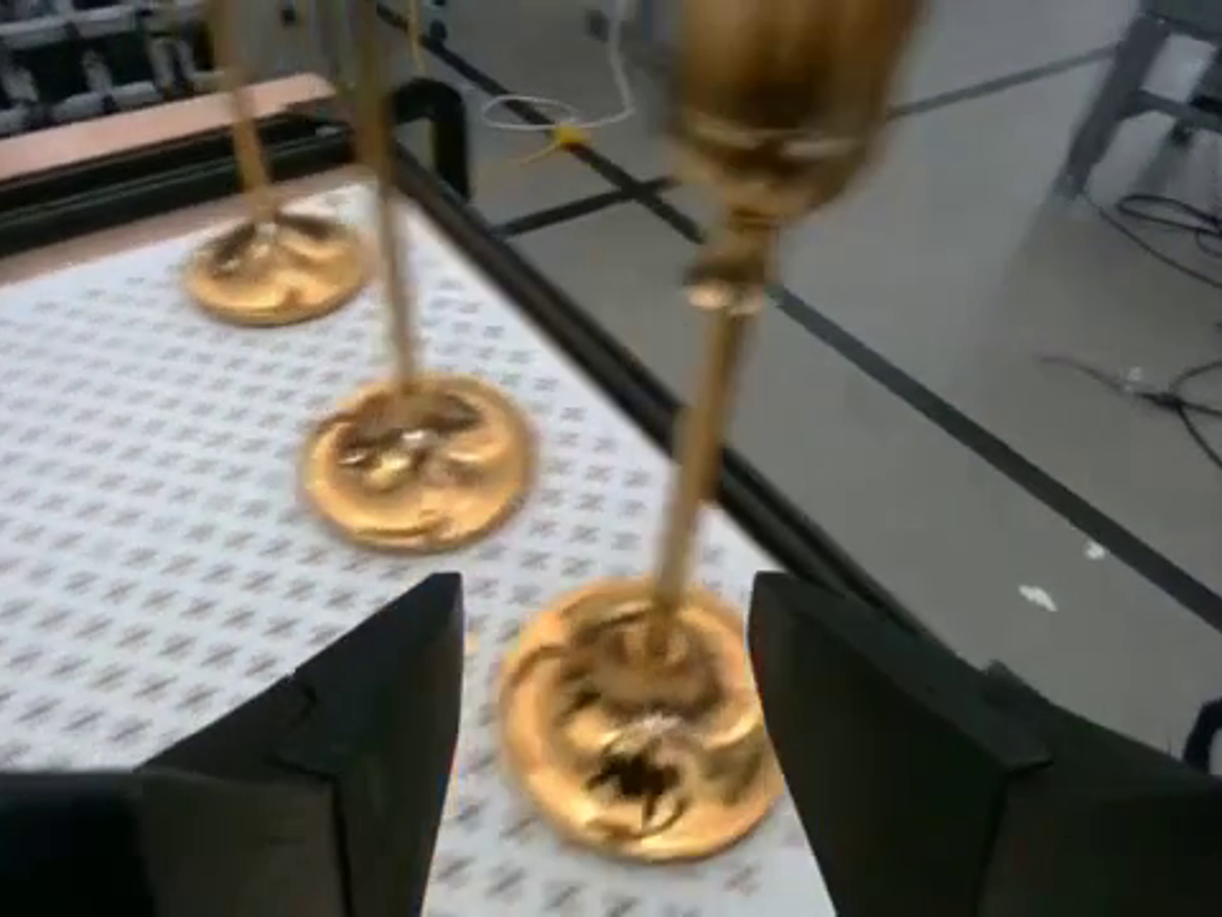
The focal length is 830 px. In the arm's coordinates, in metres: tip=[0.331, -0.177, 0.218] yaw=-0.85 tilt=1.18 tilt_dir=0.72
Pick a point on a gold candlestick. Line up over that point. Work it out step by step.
Gold candlestick: pixel (635, 737)
Where the gripper would land: (578, 838)
Gap right in the picture ≈ 0.012 m
Gap up in the picture ≈ 0.017 m
Picture right, in the arm's axes = (cos(yaw), sin(yaw)) = (cos(-0.85), sin(-0.85)) = (0.660, -0.751)
Picture up, in the arm's axes = (-sin(yaw), cos(yaw)) = (0.751, 0.660)
Move = gap right · picture right + gap up · picture up = 0.012 · (0.660, -0.751) + 0.017 · (0.751, 0.660) = (0.021, 0.002) m
Target = tip + move = (0.331, -0.177) + (0.021, 0.002) = (0.352, -0.175) m
Distance to move = √(0.021² + 0.002²) = 0.021 m
Already lined up (within 0.02 m)? 0.021 ≥ 0.02, so no
